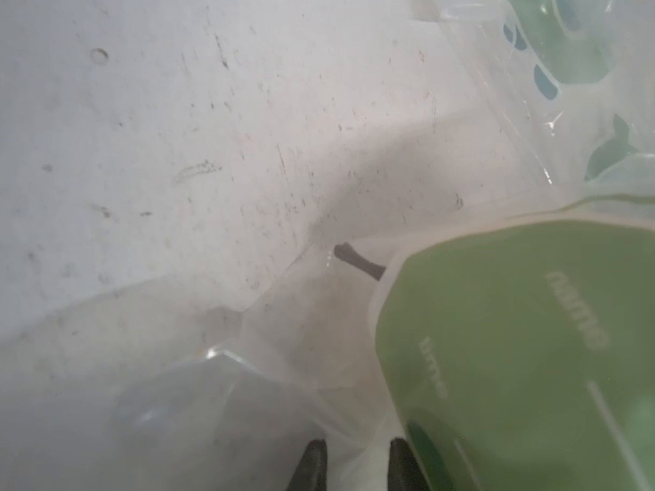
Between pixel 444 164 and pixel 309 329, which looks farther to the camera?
pixel 444 164

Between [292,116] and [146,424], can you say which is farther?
[292,116]

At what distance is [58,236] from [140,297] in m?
0.020

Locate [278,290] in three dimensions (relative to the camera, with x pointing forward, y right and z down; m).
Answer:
(0.098, -0.013, 0.012)

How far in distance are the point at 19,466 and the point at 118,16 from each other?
92 millimetres

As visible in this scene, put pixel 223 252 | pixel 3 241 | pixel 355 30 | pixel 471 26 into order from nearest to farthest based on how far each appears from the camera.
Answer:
pixel 3 241
pixel 223 252
pixel 355 30
pixel 471 26

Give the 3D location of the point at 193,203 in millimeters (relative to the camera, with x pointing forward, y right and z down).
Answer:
(90, -33, -10)

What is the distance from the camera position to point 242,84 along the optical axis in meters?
0.101

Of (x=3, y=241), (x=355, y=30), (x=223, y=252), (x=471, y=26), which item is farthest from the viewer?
(x=471, y=26)

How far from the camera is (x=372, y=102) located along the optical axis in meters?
0.126

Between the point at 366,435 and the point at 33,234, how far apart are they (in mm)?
95

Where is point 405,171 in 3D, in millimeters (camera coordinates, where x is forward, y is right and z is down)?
(129, 29, -25)

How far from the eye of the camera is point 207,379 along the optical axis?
86 millimetres

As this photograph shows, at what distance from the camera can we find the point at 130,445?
7.6 cm

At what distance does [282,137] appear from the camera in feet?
0.346

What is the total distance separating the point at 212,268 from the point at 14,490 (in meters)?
0.052

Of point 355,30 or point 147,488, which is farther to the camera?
point 355,30

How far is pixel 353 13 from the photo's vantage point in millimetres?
127

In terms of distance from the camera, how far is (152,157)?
8.7 cm

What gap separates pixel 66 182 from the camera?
0.254ft

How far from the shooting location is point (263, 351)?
0.094 m

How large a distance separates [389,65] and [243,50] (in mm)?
57

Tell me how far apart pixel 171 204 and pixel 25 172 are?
0.090ft
